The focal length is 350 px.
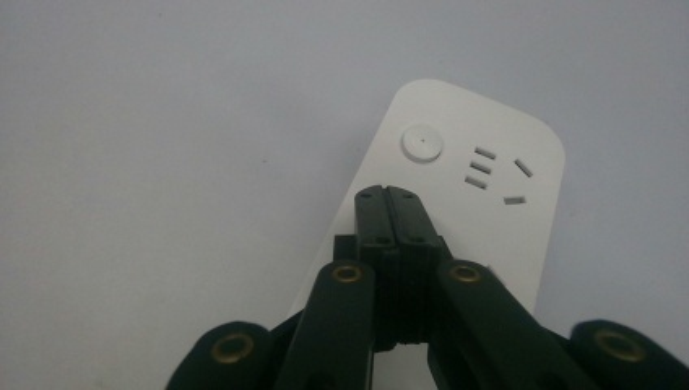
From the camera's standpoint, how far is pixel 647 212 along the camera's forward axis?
0.159 meters

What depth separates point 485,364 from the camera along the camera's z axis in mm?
52

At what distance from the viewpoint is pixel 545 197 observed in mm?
120

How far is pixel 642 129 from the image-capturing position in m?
0.178

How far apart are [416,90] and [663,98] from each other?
152mm

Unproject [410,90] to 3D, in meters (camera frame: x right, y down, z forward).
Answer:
(0.025, -0.040, 0.134)

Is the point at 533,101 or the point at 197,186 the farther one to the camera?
the point at 533,101

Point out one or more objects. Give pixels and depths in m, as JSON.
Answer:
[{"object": "round button", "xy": [421, 143], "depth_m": 0.124}]

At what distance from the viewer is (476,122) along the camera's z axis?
0.428 feet

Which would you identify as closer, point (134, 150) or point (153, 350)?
point (153, 350)

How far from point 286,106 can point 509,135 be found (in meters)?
0.097

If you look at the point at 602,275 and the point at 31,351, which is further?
the point at 602,275

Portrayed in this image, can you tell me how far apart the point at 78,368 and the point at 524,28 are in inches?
10.17

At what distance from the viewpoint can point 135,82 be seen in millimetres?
165

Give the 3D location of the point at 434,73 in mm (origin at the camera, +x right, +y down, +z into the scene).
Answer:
(46, -62, 180)

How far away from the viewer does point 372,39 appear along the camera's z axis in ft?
0.612

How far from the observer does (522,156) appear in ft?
0.414

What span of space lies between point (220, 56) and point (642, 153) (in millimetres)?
213
